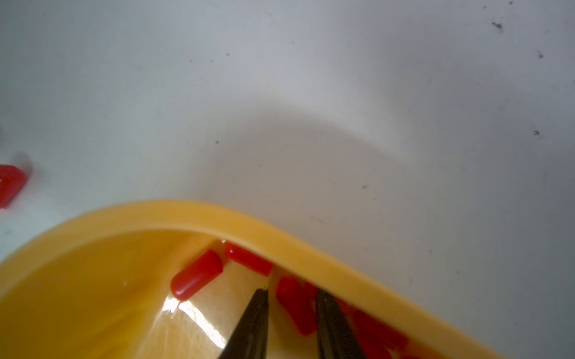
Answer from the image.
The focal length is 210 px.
Input: Tell me the distance between the spot at (431, 217) and the spot at (264, 152). Answer in inches.
Output: 3.5 in
Input: Tell me how far into the scene the spot at (235, 79) sits, measured from the camera. Answer in inches.
Output: 4.3 in
Input: what is distance of the spot at (234, 350) to the camera
Answer in inches.
Output: 2.5 in
Input: Distance, the spot at (66, 169) to the spot at (235, 79), in inches?
Output: 3.7 in
Input: camera to the spot at (197, 330) distance pls
Answer in inches.
Output: 3.8 in
Input: So how far away from us is the spot at (66, 169) in this picture, in inches?
Output: 4.1 in
